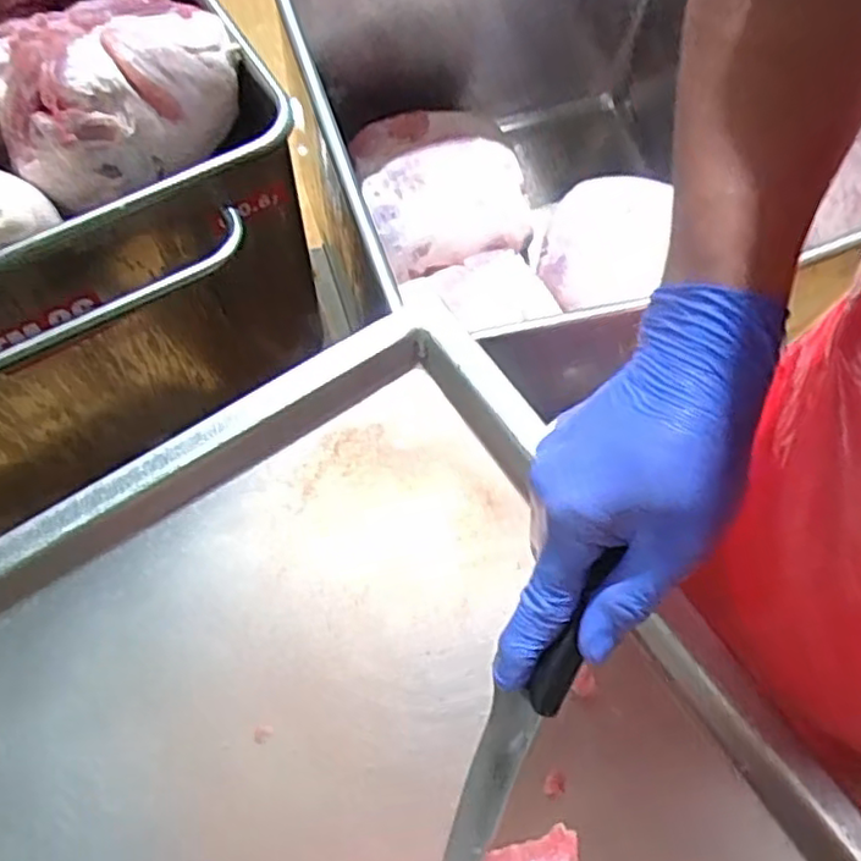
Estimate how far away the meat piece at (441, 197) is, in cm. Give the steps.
Edges: (419, 110), (460, 264)
True span ≈ 26.8 cm
Span in pixels = √((460 − 419)² + (264 − 110)²) = 159 px
Focal length ≈ 760 px
Distance = focal length × true span / span in pixels = 760 × 26.8 / 159 = 128.1 cm
